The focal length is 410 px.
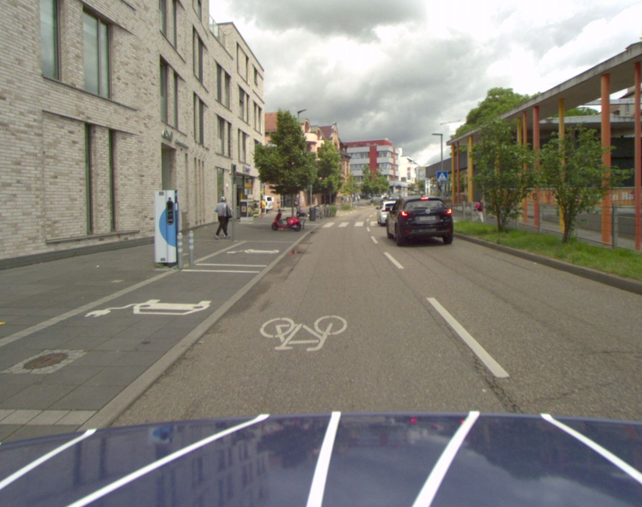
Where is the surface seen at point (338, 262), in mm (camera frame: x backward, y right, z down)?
(-11169, 504, 234)

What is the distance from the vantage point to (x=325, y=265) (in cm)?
1088

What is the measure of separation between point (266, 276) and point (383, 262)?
364cm

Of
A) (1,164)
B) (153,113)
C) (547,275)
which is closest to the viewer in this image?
(547,275)

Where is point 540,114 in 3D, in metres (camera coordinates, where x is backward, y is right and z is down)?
(-19.76, 11.28, -7.05)

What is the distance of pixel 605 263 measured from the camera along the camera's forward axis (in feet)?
27.4

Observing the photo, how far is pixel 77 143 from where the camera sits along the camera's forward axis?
11.2m

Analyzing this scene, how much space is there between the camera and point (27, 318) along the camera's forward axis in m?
6.23

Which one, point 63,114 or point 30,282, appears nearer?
point 30,282

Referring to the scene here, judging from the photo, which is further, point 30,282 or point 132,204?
point 132,204

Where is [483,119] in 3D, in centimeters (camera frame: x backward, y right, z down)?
(-5953, 2498, -2048)

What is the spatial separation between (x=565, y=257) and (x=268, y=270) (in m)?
6.88

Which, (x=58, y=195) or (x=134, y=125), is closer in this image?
(x=58, y=195)

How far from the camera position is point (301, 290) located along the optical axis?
8.09m

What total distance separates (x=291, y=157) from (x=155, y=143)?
7.88 metres

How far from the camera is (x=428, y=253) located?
1290cm

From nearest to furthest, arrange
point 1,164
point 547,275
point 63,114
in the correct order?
point 547,275, point 1,164, point 63,114

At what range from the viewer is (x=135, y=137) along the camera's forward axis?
13.5m

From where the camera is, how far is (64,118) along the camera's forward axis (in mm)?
10613

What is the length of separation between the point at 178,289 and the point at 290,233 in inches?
517

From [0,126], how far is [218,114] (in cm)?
1776

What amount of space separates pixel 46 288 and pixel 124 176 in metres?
5.90

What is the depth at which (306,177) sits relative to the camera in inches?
832
